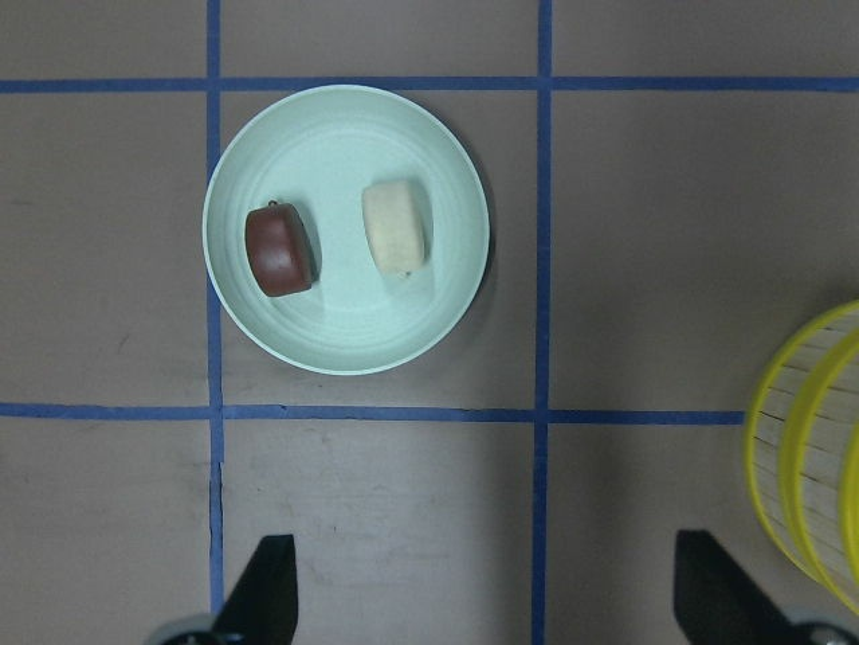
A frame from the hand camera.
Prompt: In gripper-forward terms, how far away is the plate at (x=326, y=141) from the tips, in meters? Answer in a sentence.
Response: The plate at (x=326, y=141) lies ahead of the gripper tips, along the gripper axis, by 0.306 meters.

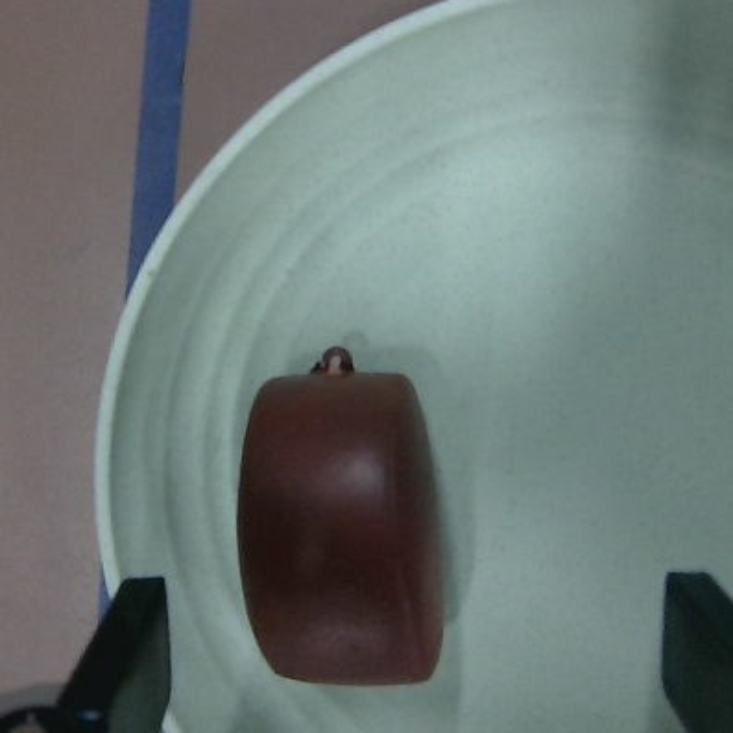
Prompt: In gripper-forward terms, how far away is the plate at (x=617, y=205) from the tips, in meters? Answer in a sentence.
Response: The plate at (x=617, y=205) lies ahead of the gripper tips, along the gripper axis, by 0.022 meters.

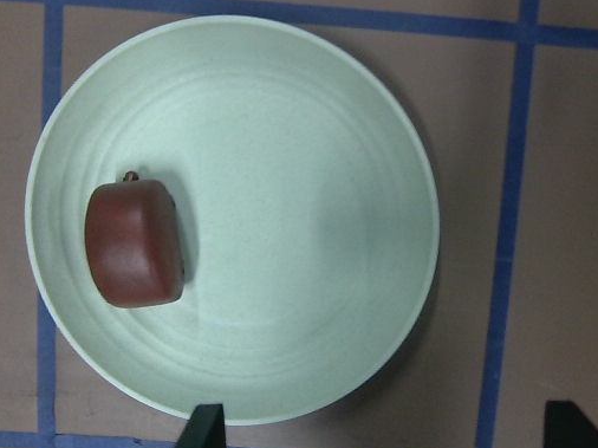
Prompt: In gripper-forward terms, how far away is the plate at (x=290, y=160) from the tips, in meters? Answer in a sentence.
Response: The plate at (x=290, y=160) lies ahead of the gripper tips, along the gripper axis, by 0.129 meters.

